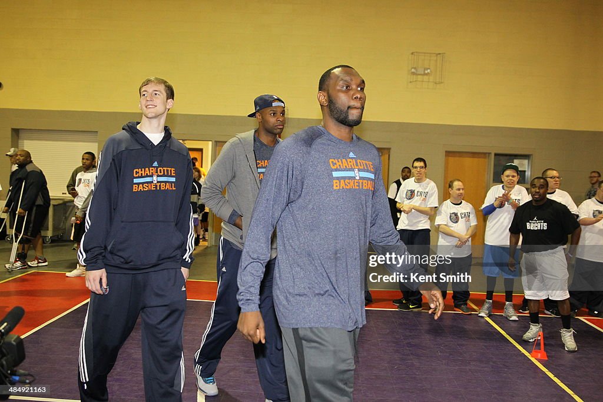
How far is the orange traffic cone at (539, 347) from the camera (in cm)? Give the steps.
Edges: (540, 331), (545, 360)
Real size ~ 30.9 cm
Size in the image = sqrt((545 - 540)**2 + (360 - 331)**2) = 29 px
Focal length ~ 540 px
Depth = focal length * real size / size in the image = 540 * 30.9 / 29 = 575.4 cm
